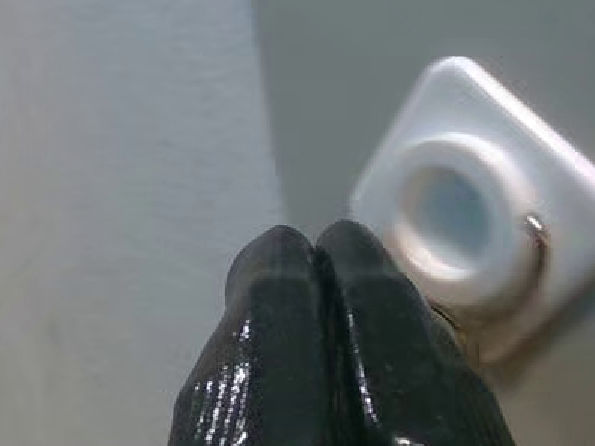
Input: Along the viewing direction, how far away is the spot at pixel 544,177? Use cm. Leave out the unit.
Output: 9.3
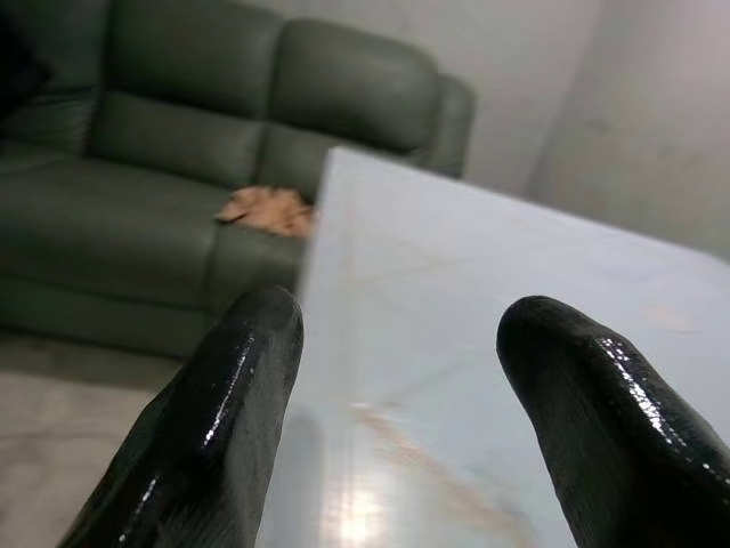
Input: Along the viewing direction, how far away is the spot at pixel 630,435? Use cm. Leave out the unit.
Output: 6.2
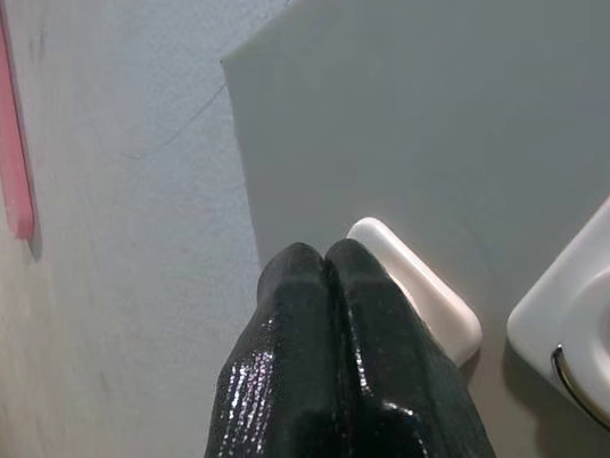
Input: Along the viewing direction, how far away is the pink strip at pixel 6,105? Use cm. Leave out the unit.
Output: 50.2
